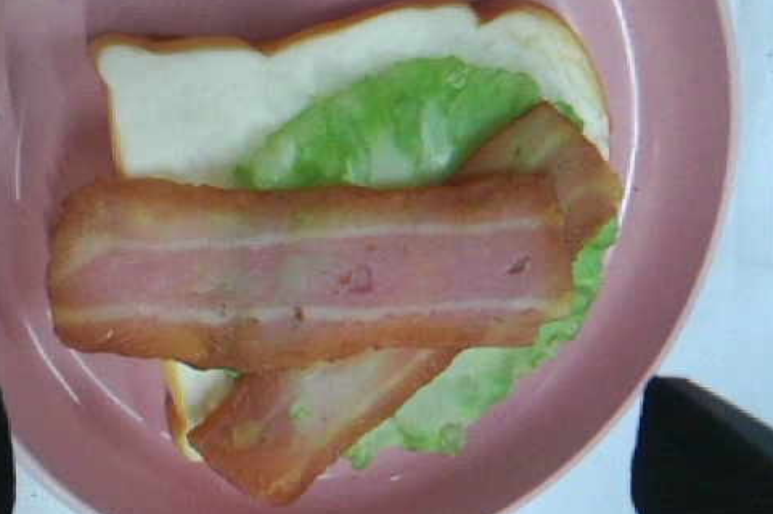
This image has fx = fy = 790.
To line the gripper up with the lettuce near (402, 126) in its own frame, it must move 2.8 centimeters up.
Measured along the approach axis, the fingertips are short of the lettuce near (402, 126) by 8.4 centimeters.
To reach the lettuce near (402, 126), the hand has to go right.
